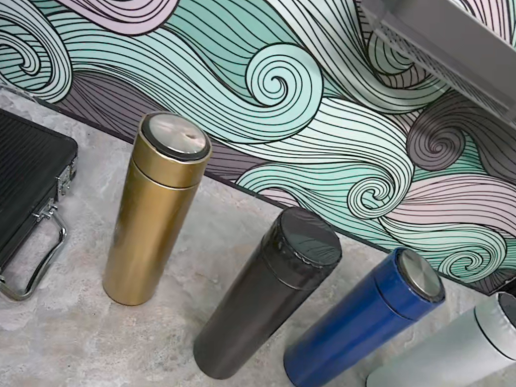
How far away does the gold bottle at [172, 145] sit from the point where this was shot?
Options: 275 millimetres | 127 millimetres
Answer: 275 millimetres
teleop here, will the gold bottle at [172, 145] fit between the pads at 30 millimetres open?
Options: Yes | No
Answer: No
